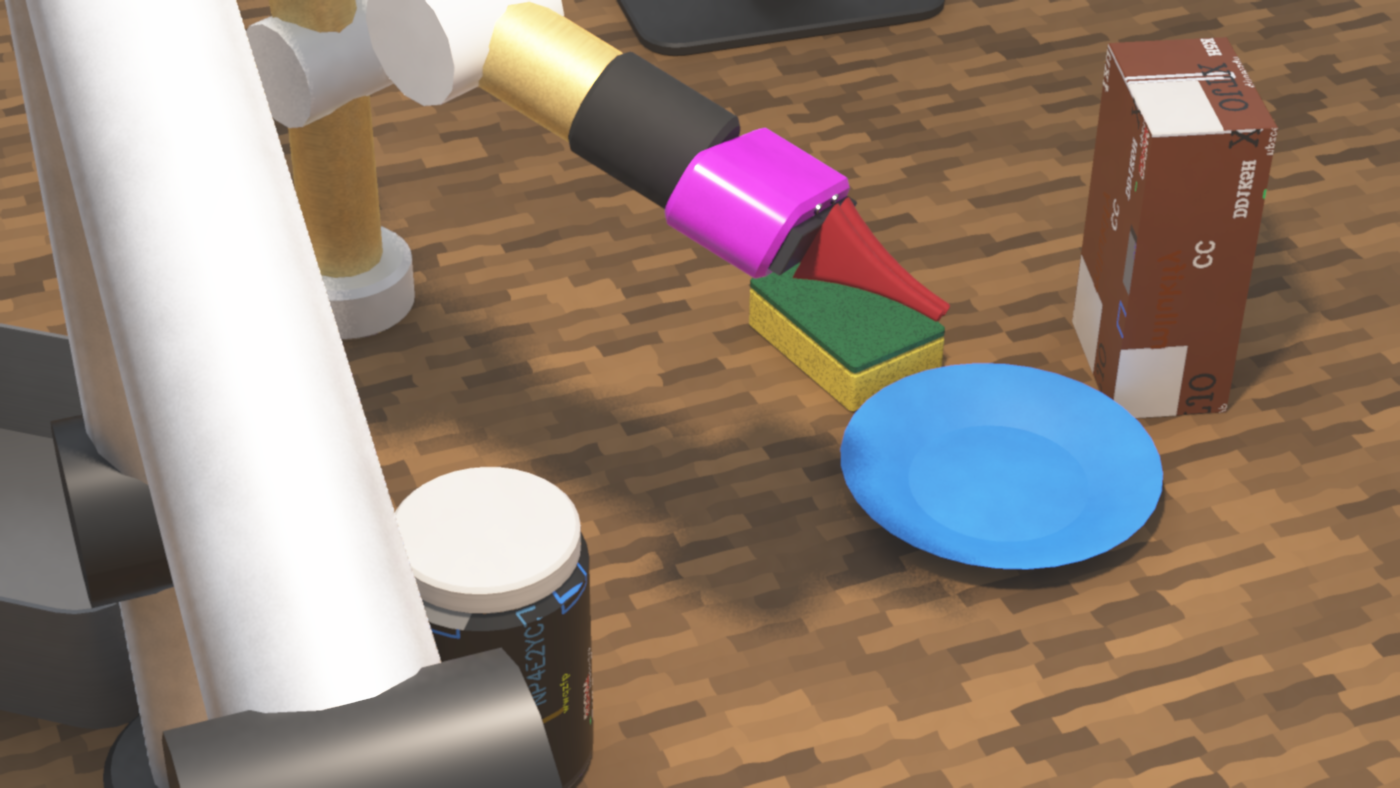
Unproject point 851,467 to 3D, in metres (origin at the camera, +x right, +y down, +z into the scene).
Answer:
(0.079, 0.039, 1.285)

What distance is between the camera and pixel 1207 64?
4.217ft

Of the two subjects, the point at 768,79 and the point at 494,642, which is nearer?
the point at 494,642

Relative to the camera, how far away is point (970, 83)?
162.6 centimetres

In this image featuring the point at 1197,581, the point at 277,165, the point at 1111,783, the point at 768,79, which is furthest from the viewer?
the point at 768,79

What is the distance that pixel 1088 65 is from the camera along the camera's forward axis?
1646 millimetres

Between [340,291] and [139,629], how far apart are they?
39.5 centimetres

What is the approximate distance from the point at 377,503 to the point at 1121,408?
0.768 metres

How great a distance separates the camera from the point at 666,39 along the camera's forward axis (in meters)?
1.648

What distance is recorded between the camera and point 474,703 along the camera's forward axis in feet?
1.890

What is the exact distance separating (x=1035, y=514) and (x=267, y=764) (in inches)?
30.24

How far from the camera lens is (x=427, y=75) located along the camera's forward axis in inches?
42.10

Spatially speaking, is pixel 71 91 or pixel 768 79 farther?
pixel 768 79

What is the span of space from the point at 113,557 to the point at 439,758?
1.412ft

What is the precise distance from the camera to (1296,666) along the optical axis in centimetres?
119.7

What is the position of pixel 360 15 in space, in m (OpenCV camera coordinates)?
(-0.181, -0.202, 1.306)

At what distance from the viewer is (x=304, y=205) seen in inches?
53.66
